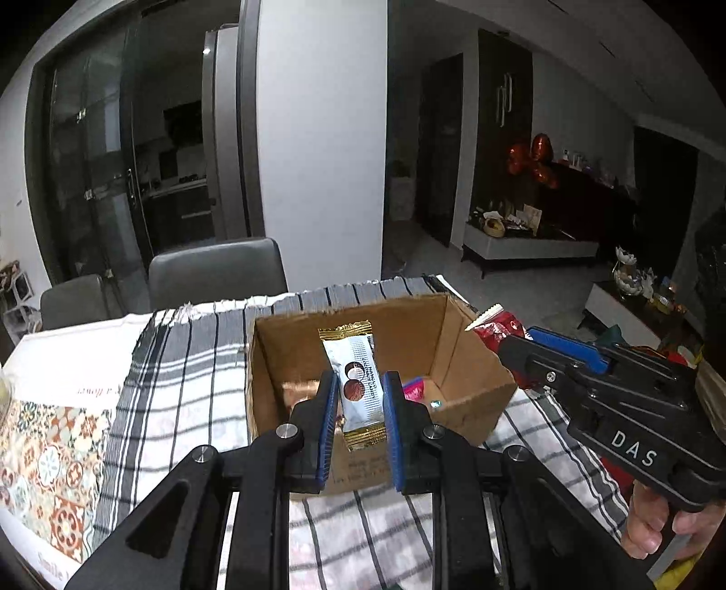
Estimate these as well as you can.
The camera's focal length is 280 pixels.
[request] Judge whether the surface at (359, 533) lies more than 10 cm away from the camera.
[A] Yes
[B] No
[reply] A
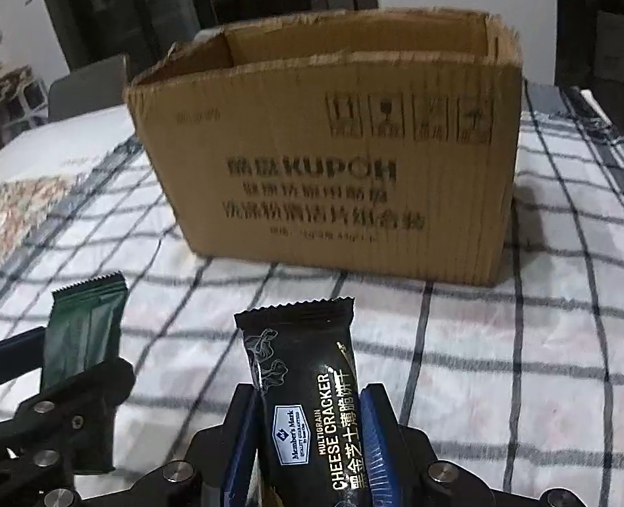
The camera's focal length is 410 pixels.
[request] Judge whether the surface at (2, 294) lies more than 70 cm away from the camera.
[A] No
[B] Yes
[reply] A
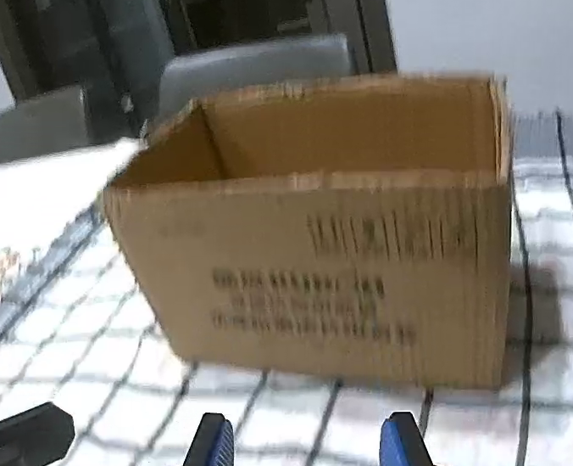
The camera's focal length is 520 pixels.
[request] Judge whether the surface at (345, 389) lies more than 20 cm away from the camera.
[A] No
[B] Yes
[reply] B
